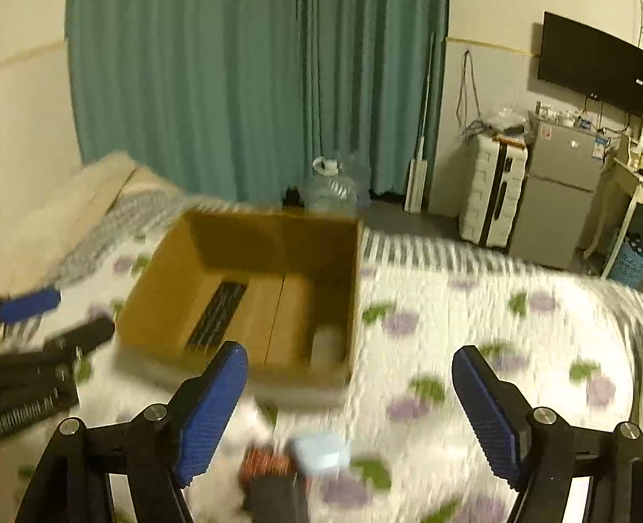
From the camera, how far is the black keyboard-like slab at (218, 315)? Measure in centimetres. Close to 39 centimetres.
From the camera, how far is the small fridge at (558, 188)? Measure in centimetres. Close to 131 centimetres.
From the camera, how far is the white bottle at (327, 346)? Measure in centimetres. Close to 34 centimetres.
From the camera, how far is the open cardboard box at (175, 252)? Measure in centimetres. Close to 36 centimetres.
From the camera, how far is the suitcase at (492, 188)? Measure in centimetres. Close to 146 centimetres.
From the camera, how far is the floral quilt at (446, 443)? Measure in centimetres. Close to 24 centimetres.
